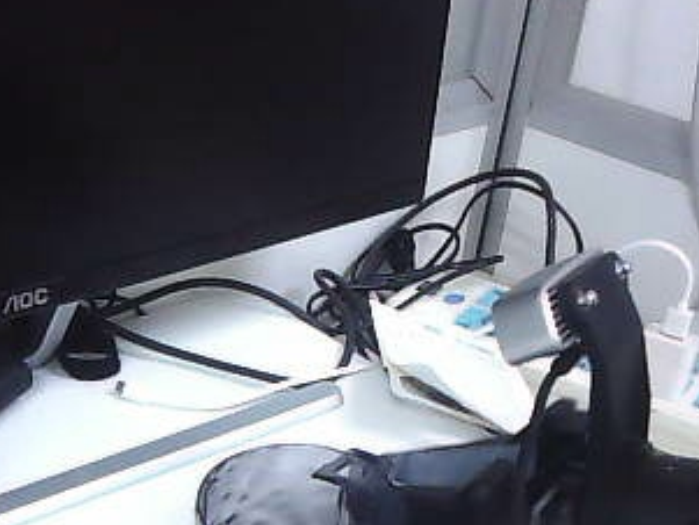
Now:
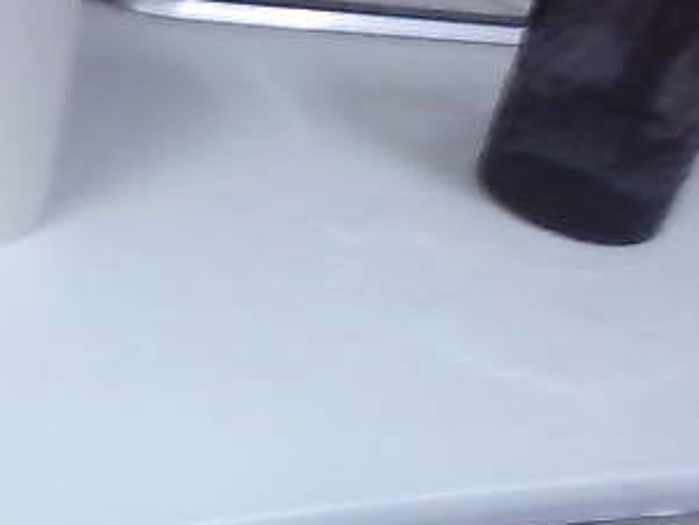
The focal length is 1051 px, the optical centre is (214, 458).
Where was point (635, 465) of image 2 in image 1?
out of view
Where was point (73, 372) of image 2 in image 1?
out of view
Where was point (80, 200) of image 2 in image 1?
out of view
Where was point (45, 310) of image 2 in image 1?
out of view
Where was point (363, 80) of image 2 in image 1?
out of view
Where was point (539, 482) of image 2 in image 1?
out of view
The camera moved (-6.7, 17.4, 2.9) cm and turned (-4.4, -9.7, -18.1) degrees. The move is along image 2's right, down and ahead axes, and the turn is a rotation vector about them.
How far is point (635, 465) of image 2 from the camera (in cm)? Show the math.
In image 1: out of view, so can't triangulate
Depth ≈ 28.8 cm
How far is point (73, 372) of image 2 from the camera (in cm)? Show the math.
In image 1: out of view, so can't triangulate
Depth ≈ 27.3 cm
